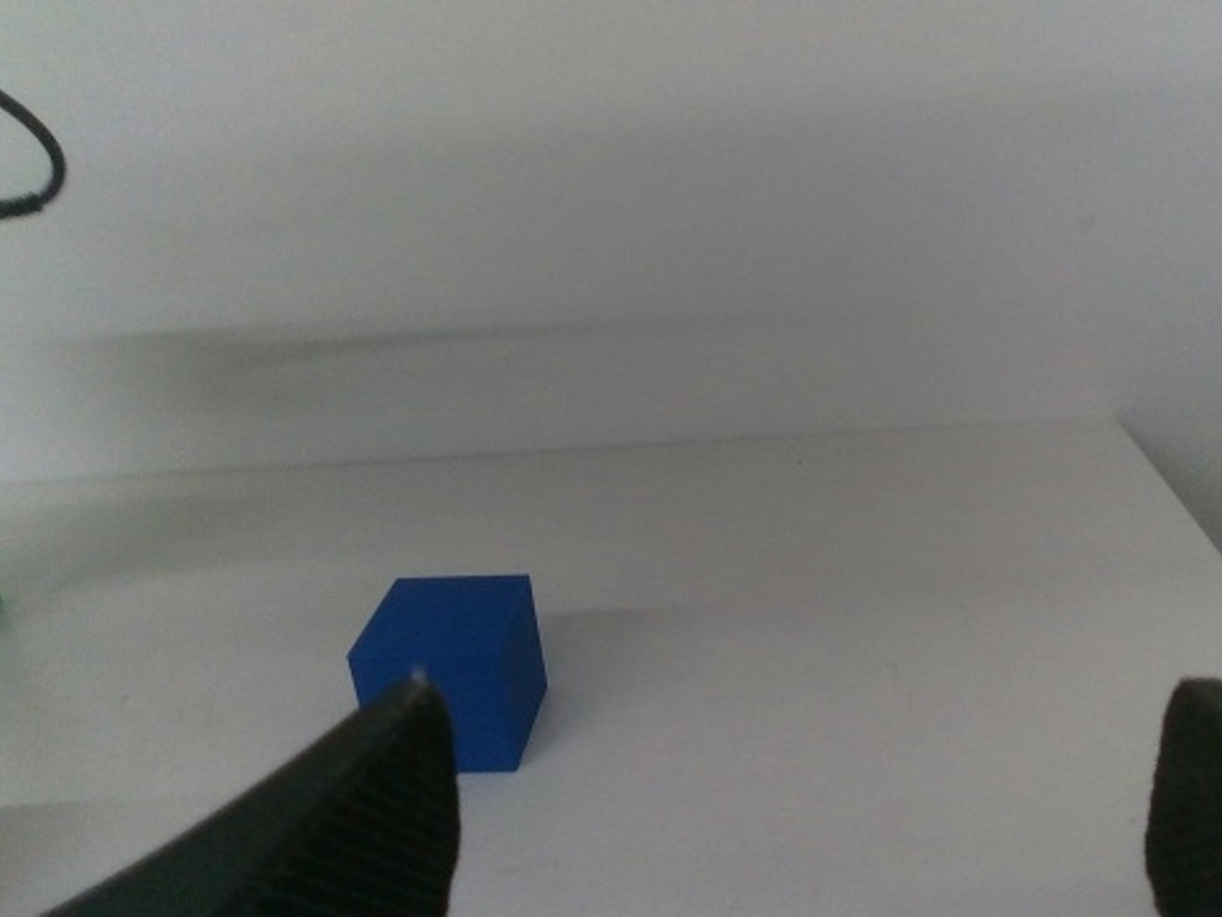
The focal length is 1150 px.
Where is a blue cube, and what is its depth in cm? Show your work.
Pixel: (451, 625)
Endpoints: (352, 673), (543, 673)
Size in the image = 543 - 352 = 191 px
Real size ~ 6.8 cm
Distance from the camera = focal length * real size / size in the image = 1150 * 6.8 / 191 = 40.9 cm
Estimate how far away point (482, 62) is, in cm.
57.8
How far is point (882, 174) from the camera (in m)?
0.606
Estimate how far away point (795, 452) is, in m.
0.642
